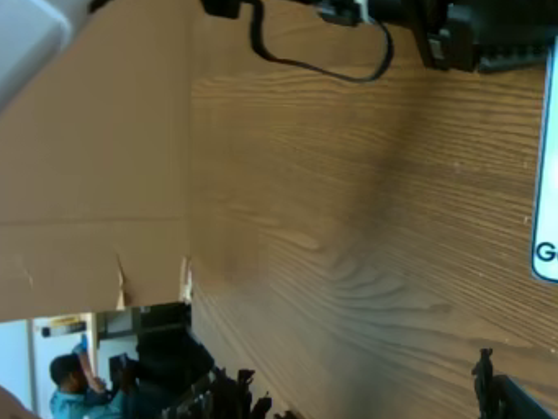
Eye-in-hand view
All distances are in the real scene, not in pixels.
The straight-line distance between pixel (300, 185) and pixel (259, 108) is 14 centimeters.
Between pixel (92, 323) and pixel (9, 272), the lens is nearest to pixel (9, 272).
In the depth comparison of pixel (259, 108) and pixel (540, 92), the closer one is pixel (540, 92).
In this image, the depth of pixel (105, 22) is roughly 82 centimeters.
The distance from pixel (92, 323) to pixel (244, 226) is 324 centimeters.
